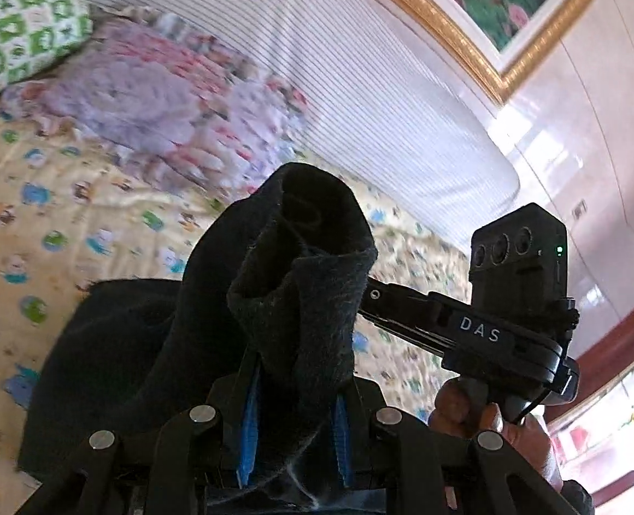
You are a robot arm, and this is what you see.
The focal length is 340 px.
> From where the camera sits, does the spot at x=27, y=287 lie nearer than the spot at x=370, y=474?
no
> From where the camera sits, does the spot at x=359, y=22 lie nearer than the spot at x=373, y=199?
yes
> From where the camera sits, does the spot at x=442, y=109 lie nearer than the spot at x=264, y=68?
no
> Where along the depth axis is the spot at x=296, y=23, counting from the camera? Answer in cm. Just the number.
48.4
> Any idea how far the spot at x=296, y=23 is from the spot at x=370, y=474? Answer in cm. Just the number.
62.2
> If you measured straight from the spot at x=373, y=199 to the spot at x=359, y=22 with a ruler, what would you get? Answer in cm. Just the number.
37.3
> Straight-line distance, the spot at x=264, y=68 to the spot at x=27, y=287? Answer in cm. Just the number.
50.8
